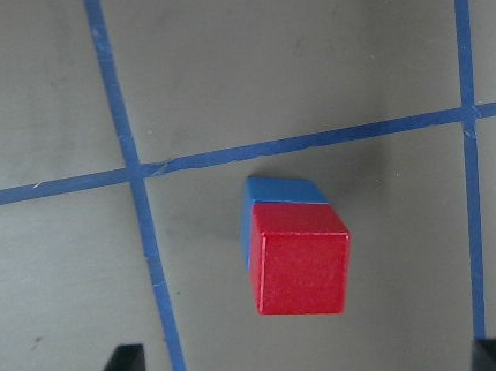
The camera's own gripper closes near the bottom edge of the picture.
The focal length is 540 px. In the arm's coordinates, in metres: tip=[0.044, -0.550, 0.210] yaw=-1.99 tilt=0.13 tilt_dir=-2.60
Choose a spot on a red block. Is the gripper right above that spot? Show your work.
Red block: pixel (300, 243)
Spot straight below the gripper: (258, 217)
Error right in the image ≈ 0.020 m
Error up in the image ≈ -0.010 m
Image right, in the arm's axes = (cos(yaw), sin(yaw)) = (cos(-1.99), sin(-1.99)) = (-0.407, -0.913)
Image up, in the arm's axes = (-sin(yaw), cos(yaw)) = (0.913, -0.407)
Move = error right × image right + error up × image up = 0.020 × (-0.407, -0.913) + (-0.010) × (0.913, -0.407) = (-0.017, -0.014) m
New position = tip + move = (0.044, -0.550) + (-0.017, -0.014) = (0.027, -0.564) m
Length of the move = √((-0.017)² + (-0.014)²) = 0.022 m
Lined up (within 0.02 m)? 0.022 ≥ 0.02, so no
